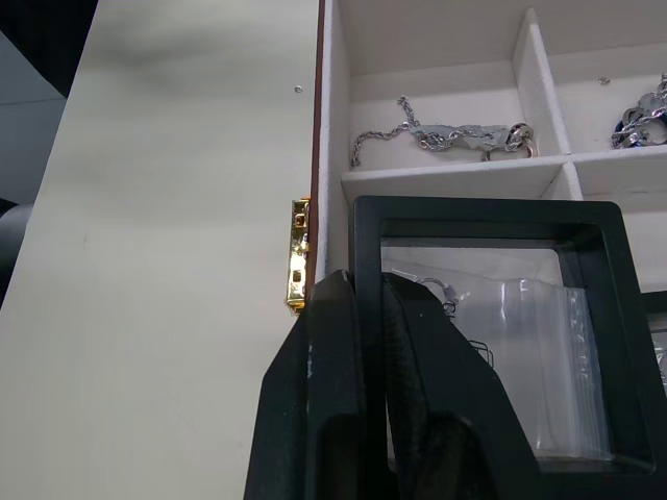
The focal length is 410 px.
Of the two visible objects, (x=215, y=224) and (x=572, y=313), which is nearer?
(x=572, y=313)

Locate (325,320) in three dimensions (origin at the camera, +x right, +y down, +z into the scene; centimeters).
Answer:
(-0.1, 1.2, 7.2)

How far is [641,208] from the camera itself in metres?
0.145

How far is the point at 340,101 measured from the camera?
5.81 inches

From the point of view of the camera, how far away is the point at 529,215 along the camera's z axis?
0.107 metres

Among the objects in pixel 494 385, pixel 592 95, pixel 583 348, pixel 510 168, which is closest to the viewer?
pixel 494 385

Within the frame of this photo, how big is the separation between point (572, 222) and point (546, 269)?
0.014 meters

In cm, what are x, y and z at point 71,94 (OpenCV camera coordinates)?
(-14.7, -8.7, 22.5)

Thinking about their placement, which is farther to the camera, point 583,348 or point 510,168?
point 510,168

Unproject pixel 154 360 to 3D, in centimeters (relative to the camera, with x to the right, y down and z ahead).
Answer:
(-7.1, 4.4, 16.1)

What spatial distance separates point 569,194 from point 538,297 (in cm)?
4.3

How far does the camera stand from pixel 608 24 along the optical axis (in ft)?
0.507

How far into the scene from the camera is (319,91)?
0.422 ft

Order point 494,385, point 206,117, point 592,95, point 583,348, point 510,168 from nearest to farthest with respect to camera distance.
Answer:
point 494,385
point 583,348
point 510,168
point 592,95
point 206,117

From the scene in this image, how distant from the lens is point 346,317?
0.073 m

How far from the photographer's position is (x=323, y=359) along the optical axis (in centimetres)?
6.4

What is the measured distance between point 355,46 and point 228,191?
0.083 metres

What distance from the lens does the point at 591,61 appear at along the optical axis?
0.168 m

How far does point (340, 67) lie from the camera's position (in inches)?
5.89

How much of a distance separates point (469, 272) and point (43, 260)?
188 millimetres

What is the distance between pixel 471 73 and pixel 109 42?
20.6 centimetres

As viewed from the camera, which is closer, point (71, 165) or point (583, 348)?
point (583, 348)

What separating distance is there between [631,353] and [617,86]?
124 mm
